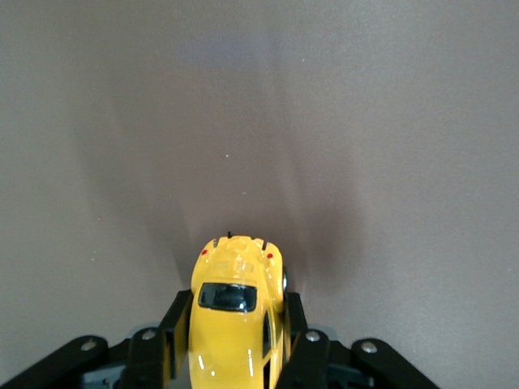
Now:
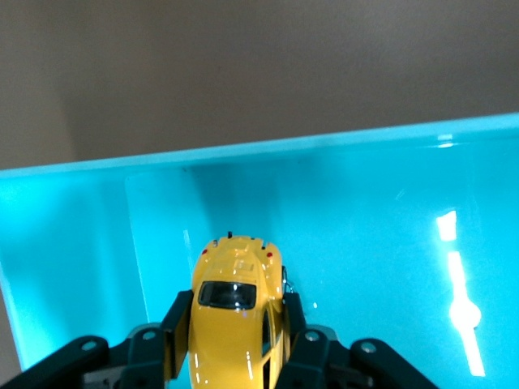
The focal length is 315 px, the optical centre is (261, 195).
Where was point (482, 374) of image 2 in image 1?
out of view
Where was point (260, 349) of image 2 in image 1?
moved
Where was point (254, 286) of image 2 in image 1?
moved
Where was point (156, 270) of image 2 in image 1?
out of view
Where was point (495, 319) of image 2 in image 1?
out of view
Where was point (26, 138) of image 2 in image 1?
out of view
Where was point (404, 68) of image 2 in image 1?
out of view
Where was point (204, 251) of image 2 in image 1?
moved
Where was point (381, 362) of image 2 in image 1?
on the gripper
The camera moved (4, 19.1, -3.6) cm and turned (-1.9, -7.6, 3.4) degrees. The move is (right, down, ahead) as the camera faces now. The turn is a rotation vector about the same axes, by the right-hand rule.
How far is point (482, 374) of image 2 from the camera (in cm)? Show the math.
Match in image 1: out of view, so can't triangulate
Estimated depth ~ 20.4 cm
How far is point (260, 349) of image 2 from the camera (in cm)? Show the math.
Match in image 1: it moved, so can't triangulate
Estimated depth ~ 14.2 cm
